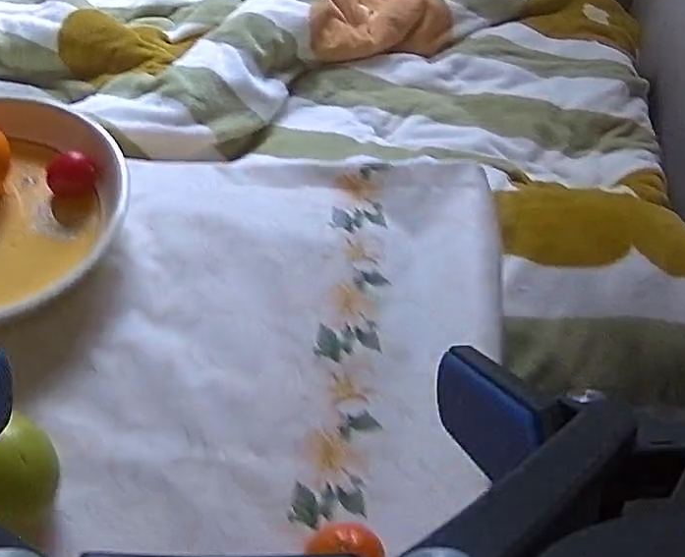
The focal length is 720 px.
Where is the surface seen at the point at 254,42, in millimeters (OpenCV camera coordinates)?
(-98, -271, 809)

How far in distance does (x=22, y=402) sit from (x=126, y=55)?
1.815ft

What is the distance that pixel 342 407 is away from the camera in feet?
1.24

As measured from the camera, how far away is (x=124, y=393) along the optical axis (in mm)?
360

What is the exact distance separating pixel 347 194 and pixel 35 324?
0.710 feet

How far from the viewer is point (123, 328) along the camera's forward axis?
1.263ft

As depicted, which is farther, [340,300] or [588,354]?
[588,354]

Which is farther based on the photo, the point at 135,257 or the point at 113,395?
the point at 135,257

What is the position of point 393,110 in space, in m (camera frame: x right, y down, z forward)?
(0.063, -0.198, 0.859)

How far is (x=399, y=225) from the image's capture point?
46.5cm

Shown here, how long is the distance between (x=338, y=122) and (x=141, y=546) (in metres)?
0.61

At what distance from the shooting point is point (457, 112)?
33.67 inches

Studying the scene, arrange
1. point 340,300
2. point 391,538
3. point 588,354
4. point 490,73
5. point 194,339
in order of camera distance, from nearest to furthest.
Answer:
point 391,538 → point 194,339 → point 340,300 → point 588,354 → point 490,73

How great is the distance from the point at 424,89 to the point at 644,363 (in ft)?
1.53

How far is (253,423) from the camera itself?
1.191 feet

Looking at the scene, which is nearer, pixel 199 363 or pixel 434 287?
pixel 199 363

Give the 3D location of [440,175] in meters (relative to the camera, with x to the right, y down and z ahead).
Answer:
(0.066, -0.068, 0.486)

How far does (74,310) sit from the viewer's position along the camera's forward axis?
15.22 inches

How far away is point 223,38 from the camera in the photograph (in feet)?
2.62

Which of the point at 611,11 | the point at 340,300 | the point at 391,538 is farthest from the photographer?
the point at 611,11

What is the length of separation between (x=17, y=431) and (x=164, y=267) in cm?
15.3

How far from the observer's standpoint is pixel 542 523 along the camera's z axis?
2.80 inches

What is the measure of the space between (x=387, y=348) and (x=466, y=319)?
48mm
